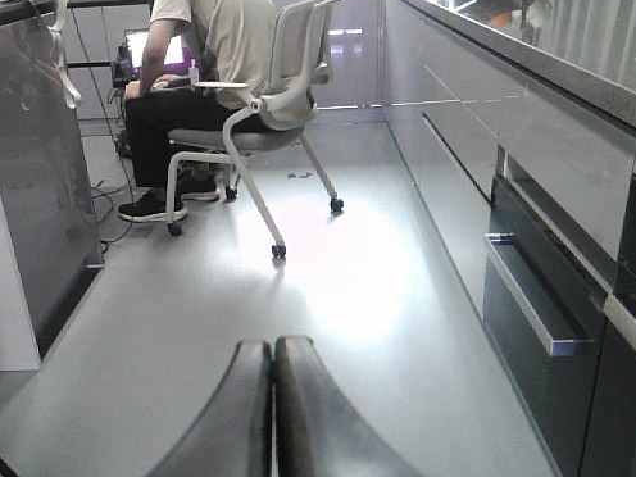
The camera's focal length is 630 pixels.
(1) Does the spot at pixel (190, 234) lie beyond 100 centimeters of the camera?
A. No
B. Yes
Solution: B. Yes
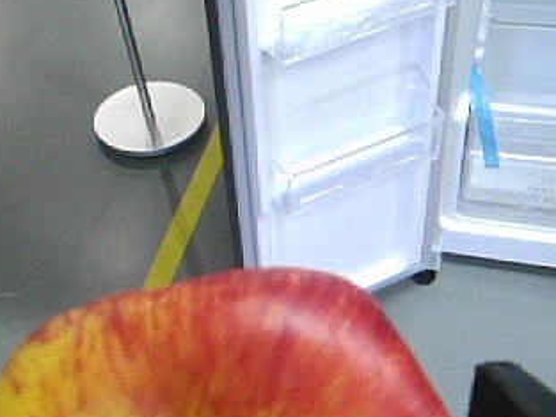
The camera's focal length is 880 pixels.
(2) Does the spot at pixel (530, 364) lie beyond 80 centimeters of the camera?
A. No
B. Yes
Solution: B. Yes
